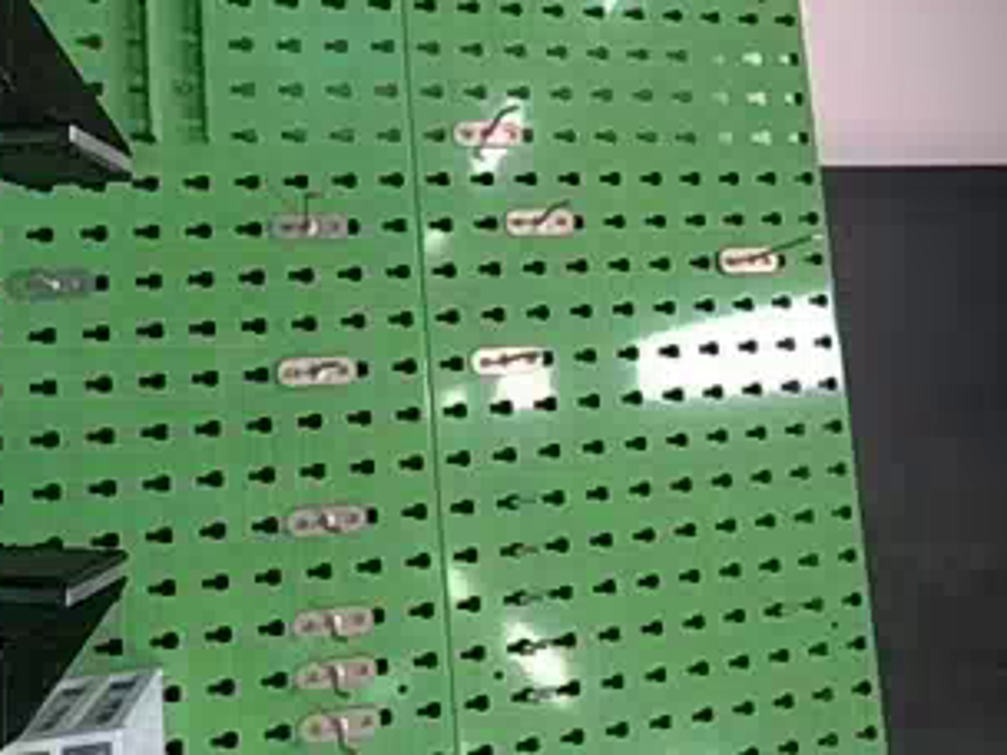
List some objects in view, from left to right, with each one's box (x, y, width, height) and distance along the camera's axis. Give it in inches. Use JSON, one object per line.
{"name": "metal hook plate", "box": [7, 268, 89, 33], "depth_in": 26.5}
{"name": "metal hook plate", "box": [272, 215, 79, 23], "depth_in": 28.7}
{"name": "metal hook plate", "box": [278, 358, 83, 29], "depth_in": 28.1}
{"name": "metal hook plate", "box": [285, 507, 89, 29], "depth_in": 27.7}
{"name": "metal hook plate", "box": [292, 606, 82, 33], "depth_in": 27.6}
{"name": "metal hook plate", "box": [295, 656, 86, 36], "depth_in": 27.3}
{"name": "metal hook plate", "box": [454, 123, 69, 26], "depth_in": 30.5}
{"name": "metal hook plate", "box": [470, 348, 80, 30], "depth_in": 29.7}
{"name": "metal hook plate", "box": [507, 209, 69, 29], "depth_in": 30.6}
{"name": "metal hook plate", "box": [719, 248, 66, 27], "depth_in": 32.0}

